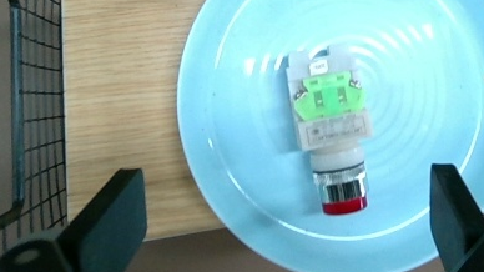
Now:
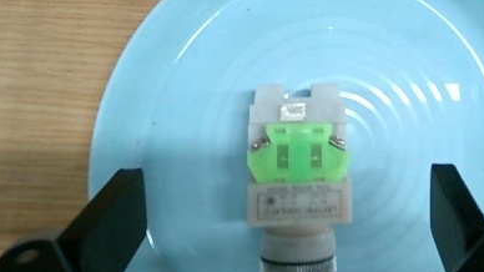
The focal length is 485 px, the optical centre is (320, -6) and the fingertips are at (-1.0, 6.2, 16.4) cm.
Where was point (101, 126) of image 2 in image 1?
[180, 102]
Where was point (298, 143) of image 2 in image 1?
[328, 89]
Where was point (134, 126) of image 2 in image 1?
[200, 98]
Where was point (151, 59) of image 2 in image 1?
[204, 47]
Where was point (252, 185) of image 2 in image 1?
[301, 123]
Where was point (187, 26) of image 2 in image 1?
[225, 18]
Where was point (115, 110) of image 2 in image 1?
[187, 89]
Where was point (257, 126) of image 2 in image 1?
[295, 82]
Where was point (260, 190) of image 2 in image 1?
[307, 125]
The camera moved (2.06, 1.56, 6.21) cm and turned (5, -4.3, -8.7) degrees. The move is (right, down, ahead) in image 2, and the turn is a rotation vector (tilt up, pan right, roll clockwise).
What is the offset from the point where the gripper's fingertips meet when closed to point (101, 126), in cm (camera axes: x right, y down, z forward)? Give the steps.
In image 1: (180, 102)
Lens distortion: small
Corrected for the turn = (180, 102) rotated by (-5, 4.3, 8.7) degrees = (198, 125)
Shift in x = 198 - 101 = 97 px
Pixels from centre = 198 - 320 = -122 px
Depth = (focal length * move right - pixels from centre * move ahead) / shift = (485 * 2.06 - (-122) * 6.21) / 97 = (999.1 - (-757.62)) / 97 = 1756.72 / 97 = 18.1 cm
Right of the camera = (x - centre x) * depth / focal length = (101 - 320) * 18.1 / 485 = -8.2 cm
Down from the camera = (y - centre y) * depth / focal length = (126 - (-6)) * 18.1 / 485 = 4.9 cm
From the fingertips = (right, down, depth) - fingertips = (-8.2, 4.9, 18.1) - (-1.0, 6.2, 16.4) = (-7.2, -1.3, 1.7) cm
Would closing now pinch that exact spot? no
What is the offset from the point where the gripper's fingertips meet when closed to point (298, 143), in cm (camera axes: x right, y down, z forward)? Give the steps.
In image 1: (328, 89)
Lens distortion: small
Corrected for the turn = (328, 89) rotated by (-5, 4.3, 8.7) degrees = (347, 137)
Shift in x = 347 - 298 = 49 px
Pixels from centre = 347 - 320 = 27 px
Depth = (focal length * move right - pixels from centre * move ahead) / shift = (485 * 2.06 - 27 * 6.21) / 49 = (999.1 - 167.67) / 49 = 831.43 / 49 = 17.0 cm
Right of the camera = (x - centre x) * depth / focal length = (298 - 320) * 17.0 / 485 = -0.8 cm
Down from the camera = (y - centre y) * depth / focal length = (143 - (-6)) * 17.0 / 485 = 5.2 cm
From the fingertips = (right, down, depth) - fingertips = (-0.8, 5.2, 17.0) - (-1.0, 6.2, 16.4) = (0.2, -1.0, 0.6) cm
Would closing now pinch that exact spot? maybe
